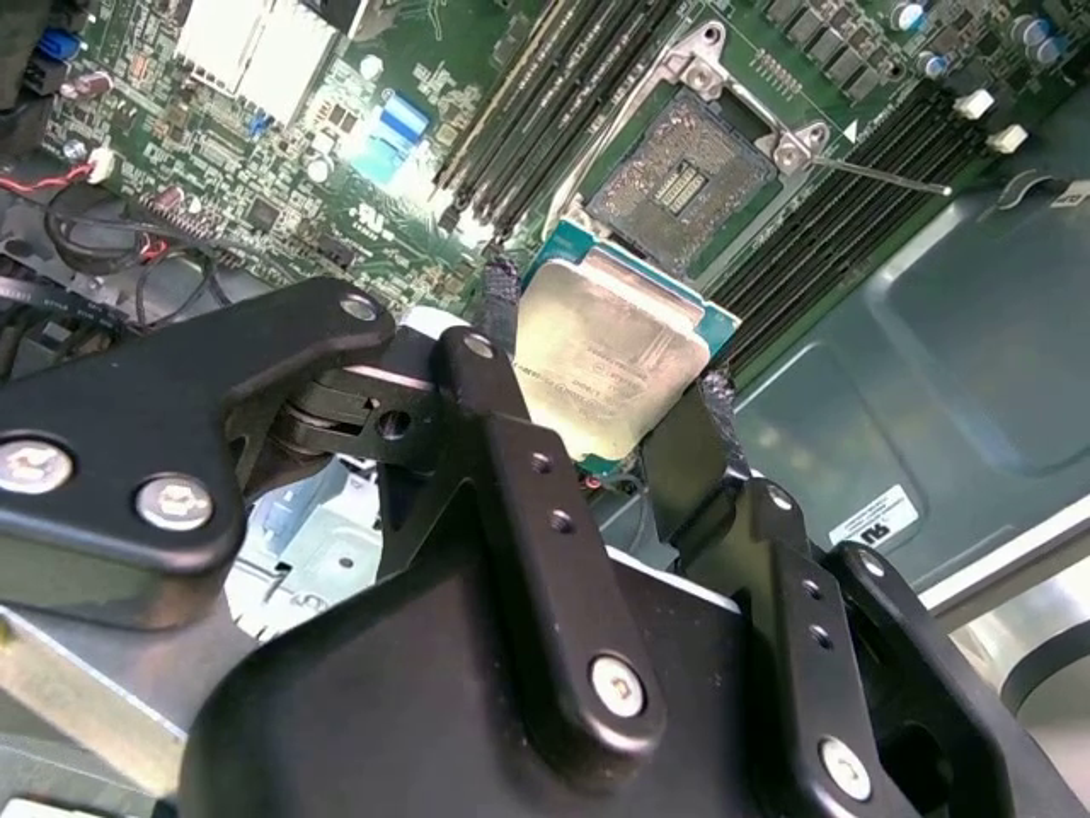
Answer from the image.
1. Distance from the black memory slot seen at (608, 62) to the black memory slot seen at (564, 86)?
1.8 centimeters
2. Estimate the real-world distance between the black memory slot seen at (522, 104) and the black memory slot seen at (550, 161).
2.3 centimeters
